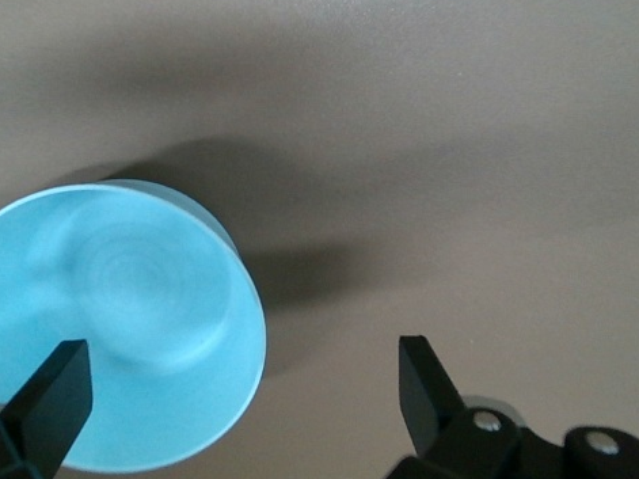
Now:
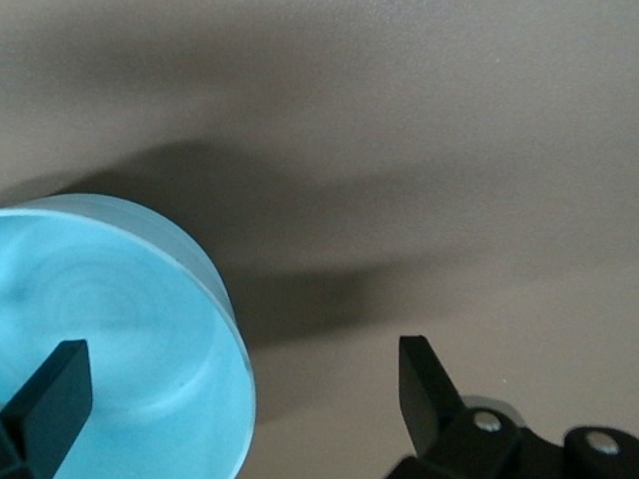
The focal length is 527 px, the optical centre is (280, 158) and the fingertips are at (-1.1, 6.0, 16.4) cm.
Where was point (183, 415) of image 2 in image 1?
[201, 368]
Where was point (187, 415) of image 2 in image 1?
[204, 368]
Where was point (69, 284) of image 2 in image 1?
[111, 255]
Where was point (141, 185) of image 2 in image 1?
[173, 172]
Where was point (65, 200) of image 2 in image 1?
[111, 182]
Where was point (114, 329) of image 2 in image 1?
[147, 293]
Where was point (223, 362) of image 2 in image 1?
[237, 321]
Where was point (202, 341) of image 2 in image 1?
[219, 305]
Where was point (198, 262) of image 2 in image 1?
[220, 233]
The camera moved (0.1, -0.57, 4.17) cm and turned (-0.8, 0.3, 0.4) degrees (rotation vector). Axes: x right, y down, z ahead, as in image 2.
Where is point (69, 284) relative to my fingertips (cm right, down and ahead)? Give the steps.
Match in image 1: (111, 255)
Lens distortion: small
Without the rotation = (111, 255) rotated by (0.8, -0.3, -0.4) degrees = (109, 249)
Shift in x = 109 - 69 = 40 px
Pixels from centre = 109 - 280 = -171 px
Depth = (focal length * move right - pixels from centre * move ahead) / shift = (527 * 0.1 - (-171) * 4.17) / 40 = (52.7 - (-713.07)) / 40 = 765.77 / 40 = 19.1 cm
Right of the camera = (x - centre x) * depth / focal length = (69 - 280) * 19.1 / 527 = -7.6 cm
Down from the camera = (y - centre y) * depth / focal length = (284 - 158) * 19.1 / 527 = 4.6 cm
Offset = (right, down, depth) - fingertips = (-7.6, 4.6, 19.1) - (-1.1, 6.0, 16.4) = (-6.5, -1.4, 2.7) cm
Is that point where the fingertips would close? no
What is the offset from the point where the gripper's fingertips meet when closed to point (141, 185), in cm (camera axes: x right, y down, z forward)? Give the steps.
Match in image 1: (173, 172)
Lens distortion: small
Without the rotation = (173, 172) rotated by (0.8, -0.3, -0.4) degrees = (170, 165)
Shift in x = 170 - 141 = 29 px
Pixels from centre = 170 - 280 = -110 px
Depth = (focal length * move right - pixels from centre * move ahead) / shift = (527 * 0.1 - (-110) * 4.17) / 29 = (52.7 - (-458.7)) / 29 = 511.4 / 29 = 17.6 cm
Right of the camera = (x - centre x) * depth / focal length = (141 - 280) * 17.6 / 527 = -4.6 cm
Down from the camera = (y - centre y) * depth / focal length = (185 - 158) * 17.6 / 527 = 0.9 cm
Offset = (right, down, depth) - fingertips = (-4.6, 0.9, 17.6) - (-1.1, 6.0, 16.4) = (-3.5, -5.1, 1.2) cm
Is that point where the fingertips would close? no
